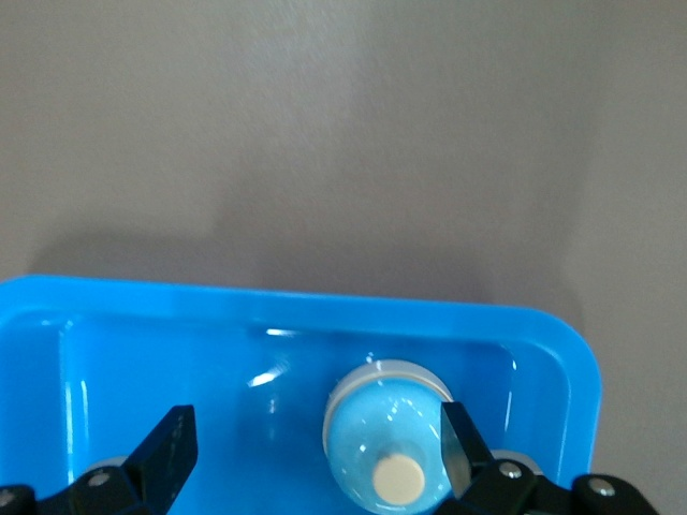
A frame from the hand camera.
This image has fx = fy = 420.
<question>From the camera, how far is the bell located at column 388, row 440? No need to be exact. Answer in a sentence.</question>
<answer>It's about 164 mm away.</answer>
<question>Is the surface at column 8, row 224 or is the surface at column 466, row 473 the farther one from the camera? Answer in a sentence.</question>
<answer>The surface at column 8, row 224 sits farther back.</answer>
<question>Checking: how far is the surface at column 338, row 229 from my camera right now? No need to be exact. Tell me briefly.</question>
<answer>193 mm from the camera.</answer>
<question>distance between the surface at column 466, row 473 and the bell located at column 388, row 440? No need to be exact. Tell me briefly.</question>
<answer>roughly 52 mm</answer>
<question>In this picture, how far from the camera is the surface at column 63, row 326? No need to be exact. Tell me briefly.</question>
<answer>Roughly 194 mm.</answer>
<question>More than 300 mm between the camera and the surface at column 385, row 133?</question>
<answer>no</answer>
